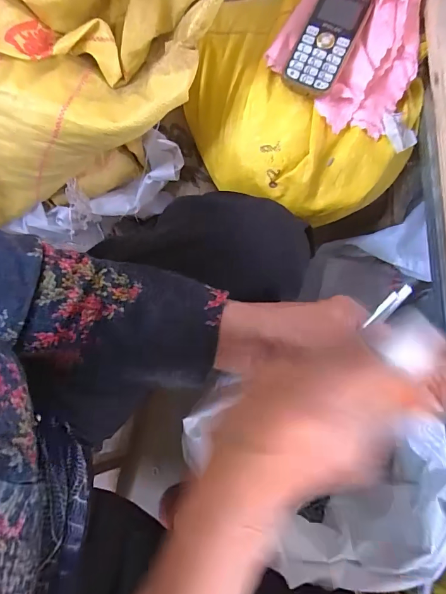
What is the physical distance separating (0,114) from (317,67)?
33.4 centimetres

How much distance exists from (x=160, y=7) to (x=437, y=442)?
0.54m

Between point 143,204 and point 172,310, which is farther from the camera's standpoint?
point 143,204

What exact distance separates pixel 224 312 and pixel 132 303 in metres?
0.07

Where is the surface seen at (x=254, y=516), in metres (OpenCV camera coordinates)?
(0.016, 0.115, 0.211)

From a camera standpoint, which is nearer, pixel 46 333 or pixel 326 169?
pixel 46 333

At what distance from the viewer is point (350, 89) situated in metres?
0.40

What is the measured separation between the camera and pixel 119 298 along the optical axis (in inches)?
11.42

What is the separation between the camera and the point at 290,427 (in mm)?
187

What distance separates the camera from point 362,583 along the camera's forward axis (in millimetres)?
399

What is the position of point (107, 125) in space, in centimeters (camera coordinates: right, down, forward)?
(-11.6, -17.3, 34.3)

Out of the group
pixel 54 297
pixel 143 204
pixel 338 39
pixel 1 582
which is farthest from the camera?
pixel 143 204

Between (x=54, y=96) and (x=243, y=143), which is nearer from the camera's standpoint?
(x=54, y=96)

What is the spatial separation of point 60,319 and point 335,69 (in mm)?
379

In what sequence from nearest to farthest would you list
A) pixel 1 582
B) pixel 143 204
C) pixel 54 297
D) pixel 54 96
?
pixel 1 582 < pixel 54 297 < pixel 54 96 < pixel 143 204

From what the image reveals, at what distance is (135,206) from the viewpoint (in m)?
0.52

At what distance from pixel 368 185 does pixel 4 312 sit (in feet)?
1.29

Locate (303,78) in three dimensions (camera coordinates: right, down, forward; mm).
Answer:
(88, -241, 379)

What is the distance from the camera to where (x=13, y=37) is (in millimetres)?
309

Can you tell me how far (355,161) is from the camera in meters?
0.41

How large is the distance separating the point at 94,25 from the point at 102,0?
0.06m

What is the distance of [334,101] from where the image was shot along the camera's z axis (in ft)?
1.33

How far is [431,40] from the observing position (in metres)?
0.38
